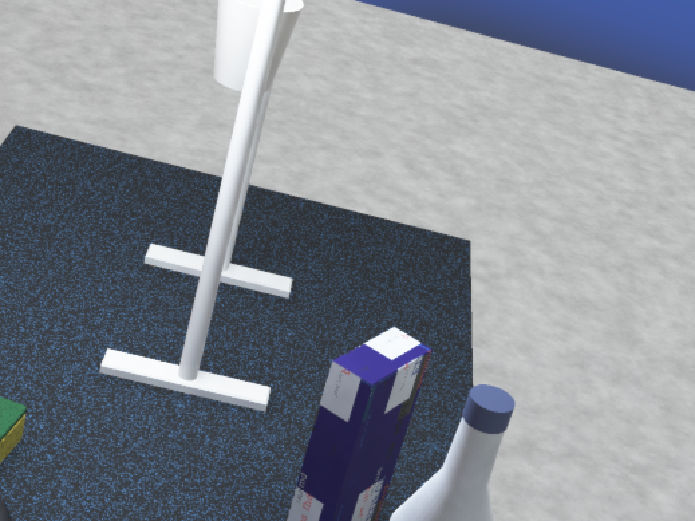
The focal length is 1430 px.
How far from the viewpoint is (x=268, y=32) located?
3.927 feet

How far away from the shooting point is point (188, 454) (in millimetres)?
1281

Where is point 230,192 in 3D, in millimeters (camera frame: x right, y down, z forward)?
(-103, -60, 1267)

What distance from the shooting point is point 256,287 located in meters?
1.558

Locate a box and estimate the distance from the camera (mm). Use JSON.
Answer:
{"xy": [354, 448], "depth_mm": 1120}

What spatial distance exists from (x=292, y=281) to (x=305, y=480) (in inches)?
18.46

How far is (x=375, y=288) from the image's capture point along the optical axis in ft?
5.360

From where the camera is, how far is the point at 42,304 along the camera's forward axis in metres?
1.437

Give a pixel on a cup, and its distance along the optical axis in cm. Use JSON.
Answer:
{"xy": [243, 30], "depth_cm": 129.4}

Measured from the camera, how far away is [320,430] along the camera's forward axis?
3.723 feet

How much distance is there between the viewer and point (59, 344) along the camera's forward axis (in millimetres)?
1383

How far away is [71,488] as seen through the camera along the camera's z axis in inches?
47.39

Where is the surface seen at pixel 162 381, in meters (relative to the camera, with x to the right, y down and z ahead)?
(-0.174, 0.113, 1.355)

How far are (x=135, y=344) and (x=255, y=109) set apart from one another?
1.013 feet
